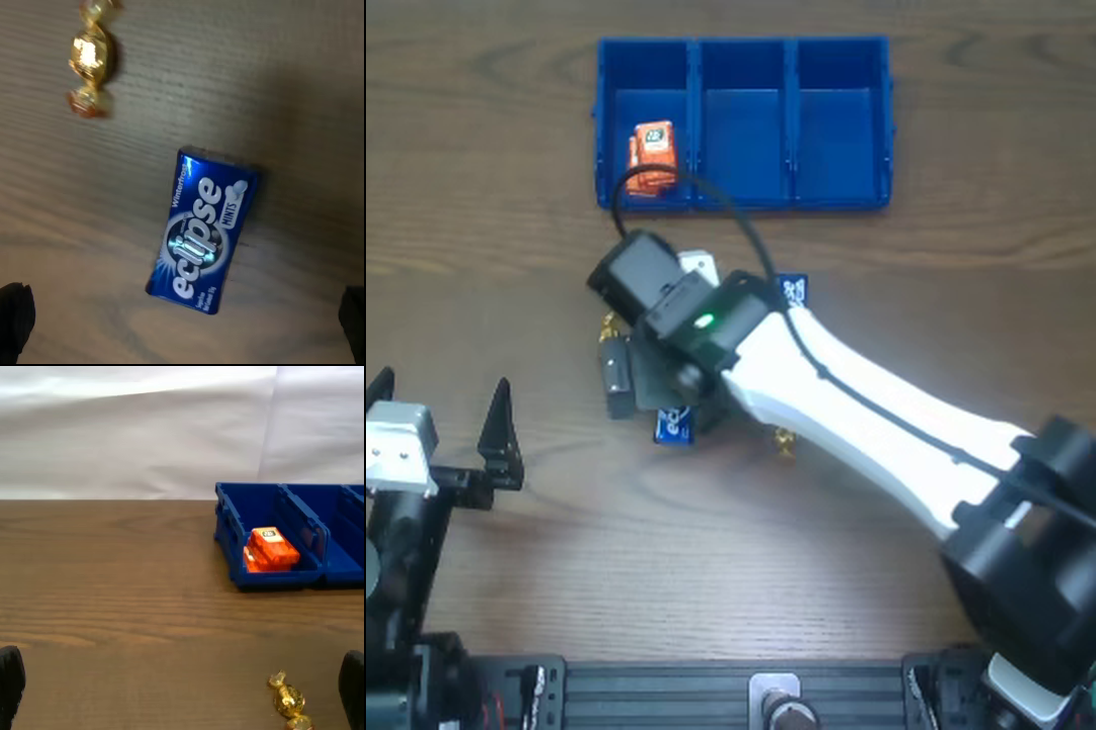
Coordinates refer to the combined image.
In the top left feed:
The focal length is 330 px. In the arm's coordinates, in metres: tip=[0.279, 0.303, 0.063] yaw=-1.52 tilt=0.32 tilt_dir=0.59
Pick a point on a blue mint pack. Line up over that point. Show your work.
Blue mint pack: at (202, 246)
Going straight down, the gripper lands at: (211, 228)
Gap right in the image ~ -0.004 m
Gap up in the image ~ -0.009 m
Image right, in the arm's axes = (cos(yaw), sin(yaw)) = (cos(-1.52), sin(-1.52)) = (0.051, -0.999)
Image up, in the arm's axes = (-sin(yaw), cos(yaw)) = (0.999, 0.051)
Move = gap right * image right + gap up * image up = -0.004 * (0.051, -0.999) + (-0.009) * (0.999, 0.051) = (-0.009, 0.004) m
New position = tip + move = (0.279, 0.303) + (-0.009, 0.004) = (0.270, 0.307) m
Distance to move = sqrt((-0.009)**2 + 0.004**2) = 0.010 m
Lined up already (within 0.02 m)? 0.010 < 0.02, so yes
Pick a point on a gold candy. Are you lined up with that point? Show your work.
Gold candy: at (90, 59)
Going straight down, the gripper lands at: (211, 228)
Gap right in the image ~ -0.060 m
Gap up in the image ~ 0.074 m
Image right, in the arm's axes = (cos(yaw), sin(yaw)) = (cos(-1.52), sin(-1.52)) = (0.051, -0.999)
Image up, in the arm's axes = (-sin(yaw), cos(yaw)) = (0.999, 0.051)
Move = gap right * image right + gap up * image up = -0.060 * (0.051, -0.999) + 0.074 * (0.999, 0.051) = (0.071, 0.064) m
New position = tip + move = (0.279, 0.303) + (0.071, 0.064) = (0.350, 0.367) m
Distance to move = sqrt(0.071**2 + 0.064**2) = 0.096 m
Lined up (within 0.02 m)? 0.096 >= 0.02, so no
